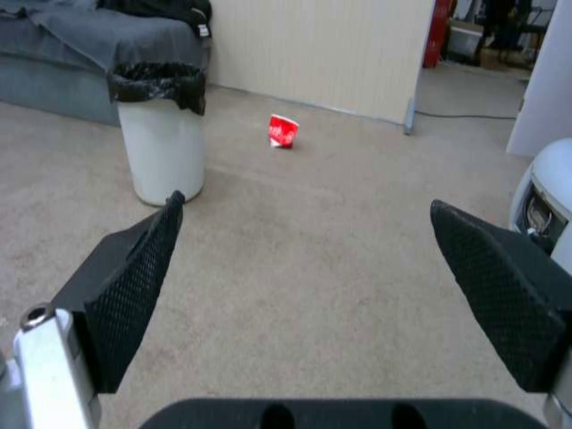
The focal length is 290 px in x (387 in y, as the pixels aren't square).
Pixel x=408, y=112 is at a depth of 149.8 centimeters.
Pixel x=329, y=136 sits 132.1 centimeters from the camera.
Looking at pixel x=295, y=288 and pixel x=321, y=68, the one further back is pixel x=321, y=68.
The depth at pixel x=27, y=202 is 76.6 centimeters.
